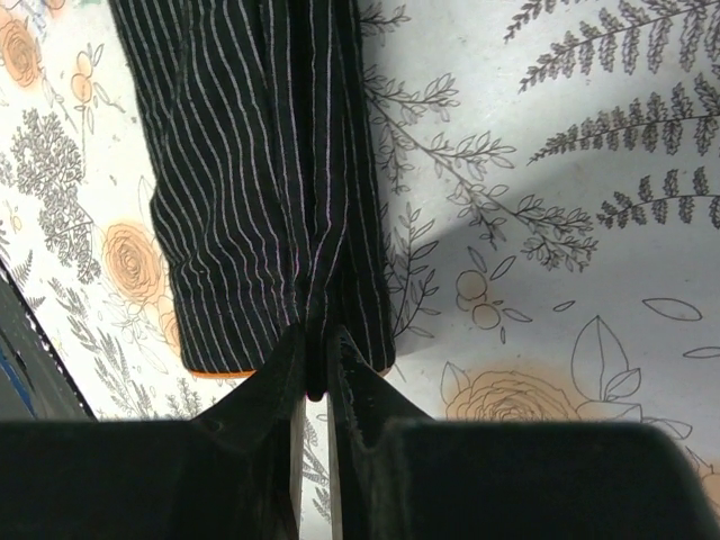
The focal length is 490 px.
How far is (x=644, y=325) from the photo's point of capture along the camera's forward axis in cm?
13.1

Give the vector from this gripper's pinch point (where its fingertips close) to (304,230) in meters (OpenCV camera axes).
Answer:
(-0.003, -0.032, -0.005)

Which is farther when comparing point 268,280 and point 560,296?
point 268,280

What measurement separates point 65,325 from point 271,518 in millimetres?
253

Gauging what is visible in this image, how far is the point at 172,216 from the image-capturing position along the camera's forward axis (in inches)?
7.10

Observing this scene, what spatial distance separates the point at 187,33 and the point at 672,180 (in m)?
0.144

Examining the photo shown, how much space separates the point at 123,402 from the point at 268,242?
0.528 ft

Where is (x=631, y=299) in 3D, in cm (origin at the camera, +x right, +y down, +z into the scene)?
(6.9, 0.8, 13.1)

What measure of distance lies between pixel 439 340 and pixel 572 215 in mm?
55

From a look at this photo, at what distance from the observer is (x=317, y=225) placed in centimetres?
14.3

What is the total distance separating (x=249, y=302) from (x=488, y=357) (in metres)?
0.084

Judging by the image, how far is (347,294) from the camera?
0.151 meters

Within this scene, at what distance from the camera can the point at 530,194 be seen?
5.23 inches

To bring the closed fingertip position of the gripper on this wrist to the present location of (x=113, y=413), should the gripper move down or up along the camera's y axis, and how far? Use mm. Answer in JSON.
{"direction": "down", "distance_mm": 62}

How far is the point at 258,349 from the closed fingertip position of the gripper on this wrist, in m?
0.039

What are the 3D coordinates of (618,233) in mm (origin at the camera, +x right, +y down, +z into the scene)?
(64, -9, 127)

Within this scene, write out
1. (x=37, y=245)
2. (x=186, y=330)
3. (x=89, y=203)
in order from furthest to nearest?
1. (x=37, y=245)
2. (x=89, y=203)
3. (x=186, y=330)

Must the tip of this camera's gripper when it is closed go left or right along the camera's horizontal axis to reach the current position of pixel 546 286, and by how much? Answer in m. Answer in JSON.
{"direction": "right", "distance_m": 0.065}

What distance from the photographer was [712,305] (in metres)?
0.123

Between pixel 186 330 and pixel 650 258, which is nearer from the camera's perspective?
pixel 650 258

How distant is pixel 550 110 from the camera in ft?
0.409

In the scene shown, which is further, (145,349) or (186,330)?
(145,349)

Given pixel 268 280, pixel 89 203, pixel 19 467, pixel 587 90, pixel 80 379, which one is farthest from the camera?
pixel 80 379

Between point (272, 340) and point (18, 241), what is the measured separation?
183mm

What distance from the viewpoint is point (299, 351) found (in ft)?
0.384

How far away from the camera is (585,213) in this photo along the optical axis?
128mm

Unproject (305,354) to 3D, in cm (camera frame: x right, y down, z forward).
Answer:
(-1.4, 2.1, 12.1)
